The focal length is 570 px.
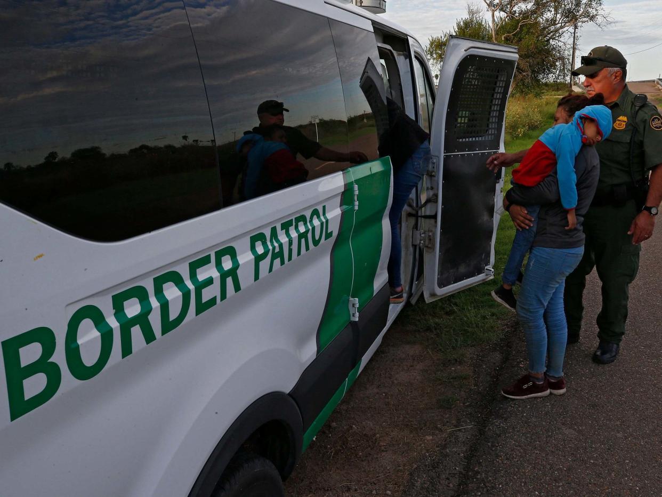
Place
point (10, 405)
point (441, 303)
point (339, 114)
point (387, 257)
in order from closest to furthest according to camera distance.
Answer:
point (10, 405), point (339, 114), point (387, 257), point (441, 303)

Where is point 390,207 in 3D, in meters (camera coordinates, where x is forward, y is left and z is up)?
(3.32, -0.35, 0.24)

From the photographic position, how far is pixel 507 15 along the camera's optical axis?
31.1 m

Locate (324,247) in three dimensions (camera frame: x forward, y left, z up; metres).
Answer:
(2.30, 0.02, 0.01)

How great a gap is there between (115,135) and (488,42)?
3.09 metres

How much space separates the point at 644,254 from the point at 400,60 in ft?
13.9

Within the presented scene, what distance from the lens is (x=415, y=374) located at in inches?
148

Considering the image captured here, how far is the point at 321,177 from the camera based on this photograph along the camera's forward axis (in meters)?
2.28

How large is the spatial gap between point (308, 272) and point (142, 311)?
0.94 meters

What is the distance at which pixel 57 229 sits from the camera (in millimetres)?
1127

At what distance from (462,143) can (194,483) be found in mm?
3016

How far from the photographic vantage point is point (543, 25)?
101 feet

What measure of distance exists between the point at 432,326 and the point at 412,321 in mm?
202

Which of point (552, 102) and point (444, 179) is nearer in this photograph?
point (444, 179)

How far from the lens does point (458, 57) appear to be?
3.55 metres

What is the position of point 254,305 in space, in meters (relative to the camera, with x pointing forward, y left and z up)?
(1.80, 0.24, -0.18)

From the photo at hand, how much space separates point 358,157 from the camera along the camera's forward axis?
8.89 ft

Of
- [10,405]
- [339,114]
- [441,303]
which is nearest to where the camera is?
[10,405]

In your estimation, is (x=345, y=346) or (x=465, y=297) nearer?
(x=345, y=346)

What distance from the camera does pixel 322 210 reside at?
227 cm

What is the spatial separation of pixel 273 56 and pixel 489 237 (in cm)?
287

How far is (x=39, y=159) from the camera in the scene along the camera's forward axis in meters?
1.12

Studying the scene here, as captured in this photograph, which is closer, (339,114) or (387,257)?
(339,114)
